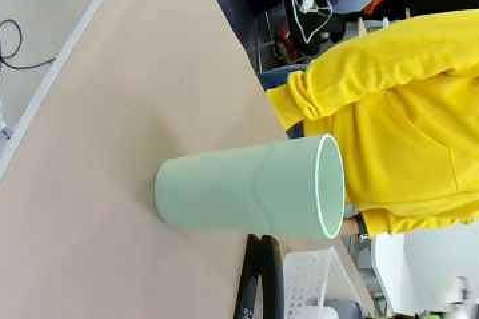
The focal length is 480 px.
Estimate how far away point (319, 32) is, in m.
2.280
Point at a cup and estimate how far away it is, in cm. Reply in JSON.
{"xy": [279, 187], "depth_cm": 37.8}
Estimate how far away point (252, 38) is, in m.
2.557
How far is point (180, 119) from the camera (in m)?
0.490
